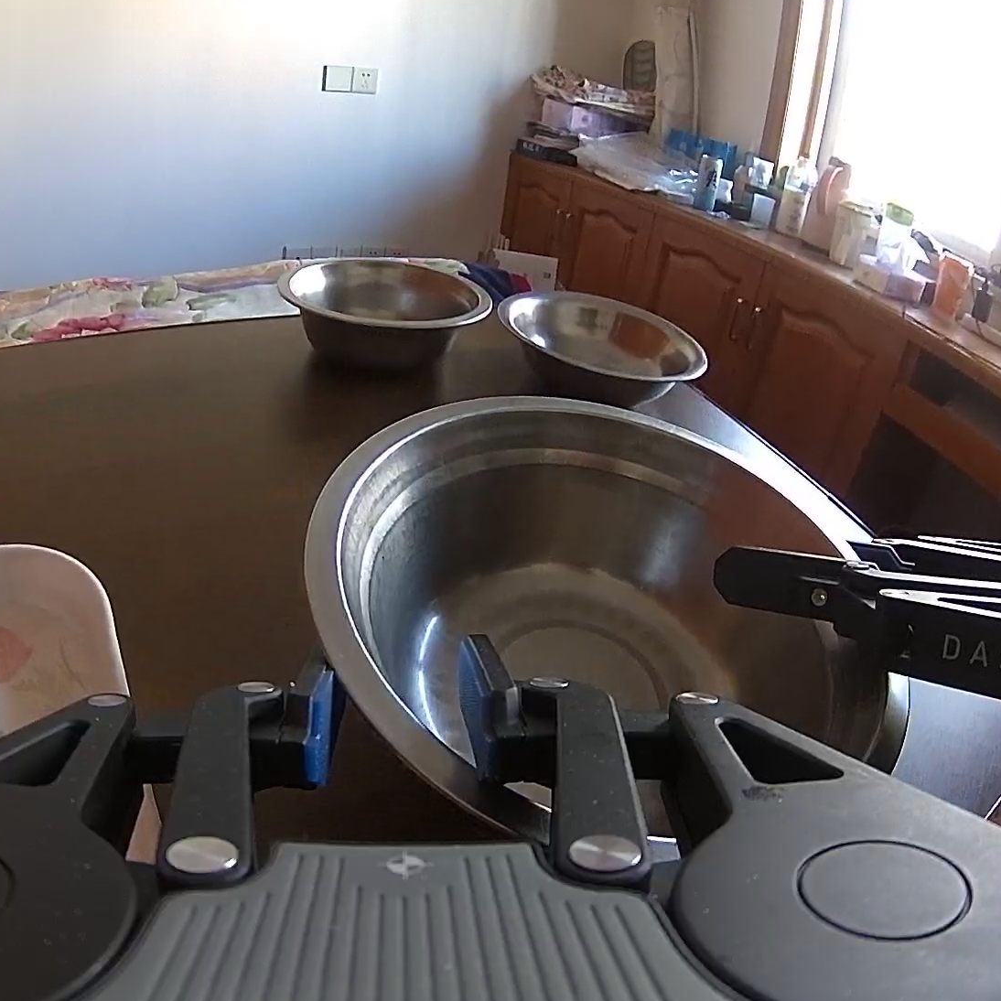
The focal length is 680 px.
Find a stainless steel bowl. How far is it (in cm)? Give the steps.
Pixel: (379, 323)
Endpoints: (300, 312), (485, 318)
Span in the image = sqrt((485 - 300)^2 + (318 - 312)^2) = 185 px
Actual span ≈ 10.6 cm
Depth = focal length * actual span / span in the image = 680 * 10.6 / 185 = 39.0 cm
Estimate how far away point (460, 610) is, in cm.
21.3
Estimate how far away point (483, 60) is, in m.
1.898
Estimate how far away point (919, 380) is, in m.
0.981
